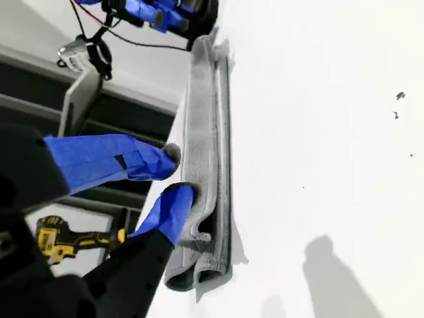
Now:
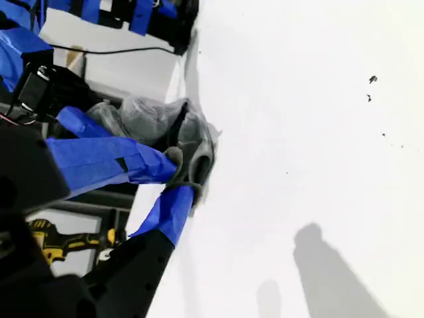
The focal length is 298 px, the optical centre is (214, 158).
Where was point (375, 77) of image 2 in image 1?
[403, 94]
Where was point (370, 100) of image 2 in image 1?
[396, 117]
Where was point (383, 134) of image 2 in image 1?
[411, 155]
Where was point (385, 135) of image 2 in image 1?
[413, 156]
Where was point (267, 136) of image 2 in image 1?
[284, 148]
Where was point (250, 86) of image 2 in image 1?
[268, 95]
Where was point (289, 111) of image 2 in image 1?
[308, 123]
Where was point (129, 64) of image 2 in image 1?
[147, 66]
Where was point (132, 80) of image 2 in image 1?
[149, 82]
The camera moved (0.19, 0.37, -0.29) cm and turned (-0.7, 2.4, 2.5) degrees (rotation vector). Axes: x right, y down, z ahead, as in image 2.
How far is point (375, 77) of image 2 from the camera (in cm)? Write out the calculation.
Same point in image 1: (403, 94)
Lens distortion: small
Corrected for the turn = (403, 94) rotated by (0.7, -2.4, -2.5) degrees = (383, 84)
Disparity in x = 383 - 375 = 8 px, too small to triangulate
Depth ≈ 13.5 cm
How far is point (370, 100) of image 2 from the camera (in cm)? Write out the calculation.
Same point in image 1: (396, 117)
Lens distortion: small
Corrected for the turn = (396, 117) rotated by (0.7, -2.4, -2.5) degrees = (378, 107)
Disparity in x = 378 - 370 = 8 px, too small to triangulate
Depth ≈ 13.5 cm
